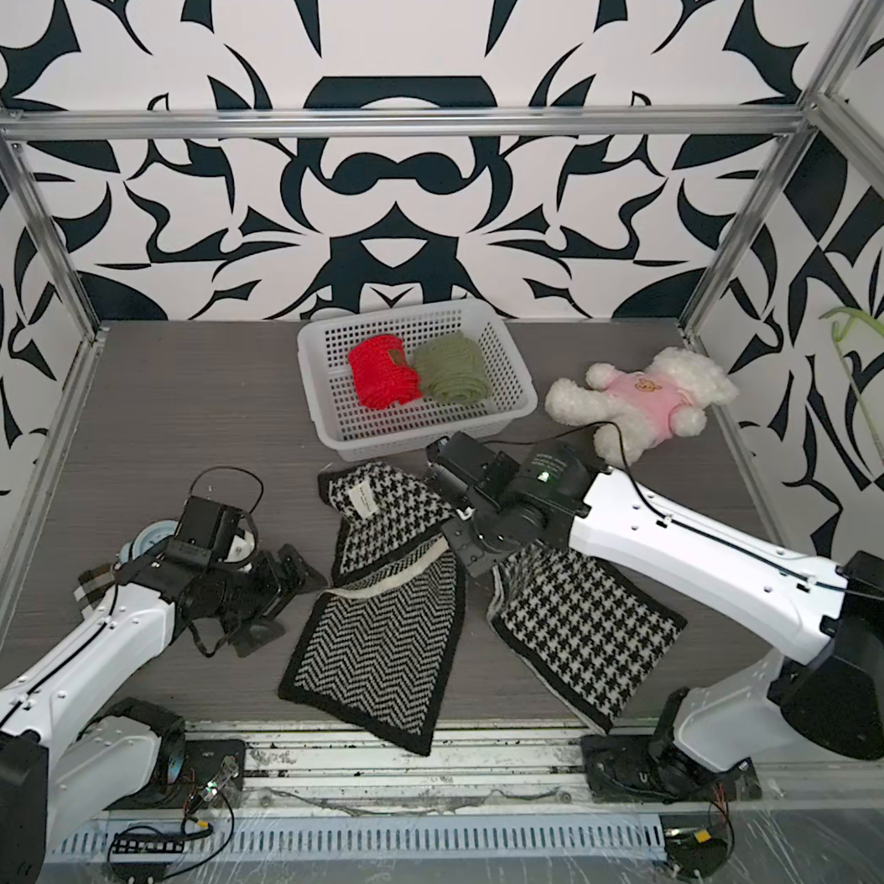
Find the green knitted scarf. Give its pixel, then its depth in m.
(452, 368), 1.061 m
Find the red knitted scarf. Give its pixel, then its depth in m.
(381, 382), 1.041 m
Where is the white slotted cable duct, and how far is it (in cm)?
(561, 834), 72.3 cm
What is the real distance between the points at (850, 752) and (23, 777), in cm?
56.2
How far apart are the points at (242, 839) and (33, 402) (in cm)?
67.4
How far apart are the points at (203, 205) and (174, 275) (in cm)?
17.2
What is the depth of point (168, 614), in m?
0.581
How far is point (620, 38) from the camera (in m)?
0.863
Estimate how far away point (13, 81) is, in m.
0.903
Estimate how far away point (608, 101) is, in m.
0.937
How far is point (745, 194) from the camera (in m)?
1.056
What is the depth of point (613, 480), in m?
0.518
